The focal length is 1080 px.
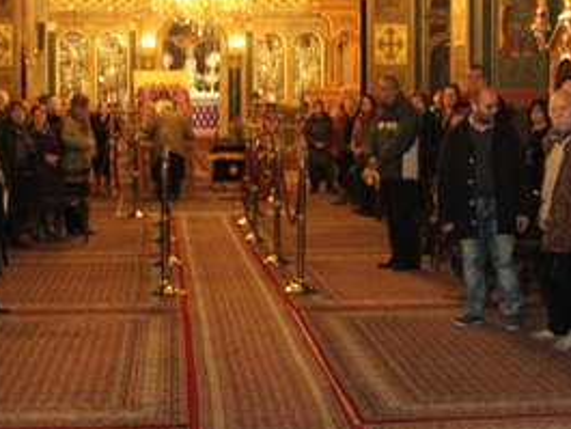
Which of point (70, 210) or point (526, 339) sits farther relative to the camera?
point (70, 210)

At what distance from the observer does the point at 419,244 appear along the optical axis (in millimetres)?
9790

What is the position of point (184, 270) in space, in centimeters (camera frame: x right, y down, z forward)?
(-91, 50, 967)

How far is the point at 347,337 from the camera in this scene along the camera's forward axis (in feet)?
22.6

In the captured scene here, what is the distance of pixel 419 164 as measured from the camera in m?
10.1

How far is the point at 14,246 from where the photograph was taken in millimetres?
11275

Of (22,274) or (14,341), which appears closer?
(14,341)

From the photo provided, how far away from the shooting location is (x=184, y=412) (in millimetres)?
5262

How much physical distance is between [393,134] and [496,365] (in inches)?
147

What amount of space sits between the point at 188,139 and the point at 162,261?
282 inches

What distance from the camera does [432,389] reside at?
5.66 m

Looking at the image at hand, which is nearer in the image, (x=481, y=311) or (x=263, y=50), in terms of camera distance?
(x=481, y=311)

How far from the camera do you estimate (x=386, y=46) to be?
2198 centimetres

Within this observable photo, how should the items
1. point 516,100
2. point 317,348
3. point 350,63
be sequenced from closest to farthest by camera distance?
point 317,348 → point 516,100 → point 350,63

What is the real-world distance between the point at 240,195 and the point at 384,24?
6519mm

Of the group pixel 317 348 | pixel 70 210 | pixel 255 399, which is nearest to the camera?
pixel 255 399

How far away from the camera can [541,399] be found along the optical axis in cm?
546

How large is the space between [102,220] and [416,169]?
5.55 metres

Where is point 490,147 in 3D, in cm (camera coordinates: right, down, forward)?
(135, -44, 706)

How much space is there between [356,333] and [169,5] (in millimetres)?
12867

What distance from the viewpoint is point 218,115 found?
25.7m

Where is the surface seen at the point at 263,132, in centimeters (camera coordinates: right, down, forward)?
(-32, -120, 1575)

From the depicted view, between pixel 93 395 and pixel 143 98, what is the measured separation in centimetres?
1353
